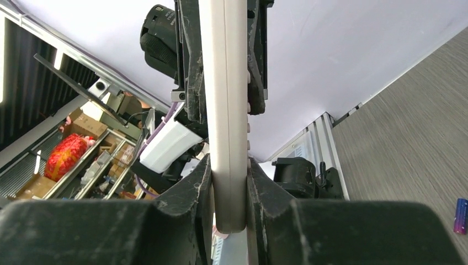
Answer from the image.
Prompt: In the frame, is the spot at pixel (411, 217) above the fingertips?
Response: No

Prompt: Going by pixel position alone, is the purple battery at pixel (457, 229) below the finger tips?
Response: Yes

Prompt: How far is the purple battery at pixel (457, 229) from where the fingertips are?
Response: Roughly 32.3 centimeters

